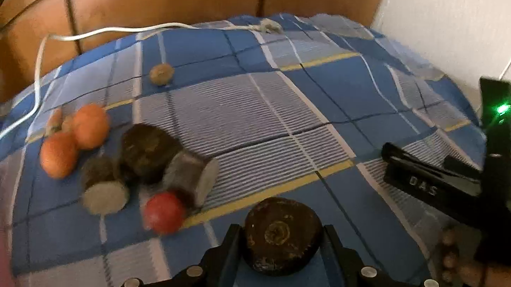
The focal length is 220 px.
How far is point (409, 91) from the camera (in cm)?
28.0
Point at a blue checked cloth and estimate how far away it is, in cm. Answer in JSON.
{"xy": [296, 112], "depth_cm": 21.3}
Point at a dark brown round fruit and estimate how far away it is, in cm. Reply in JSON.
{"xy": [283, 230], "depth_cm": 10.8}
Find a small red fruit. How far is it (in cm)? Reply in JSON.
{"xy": [163, 212], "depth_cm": 11.1}
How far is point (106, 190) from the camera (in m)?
0.104
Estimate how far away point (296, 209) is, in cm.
11.4
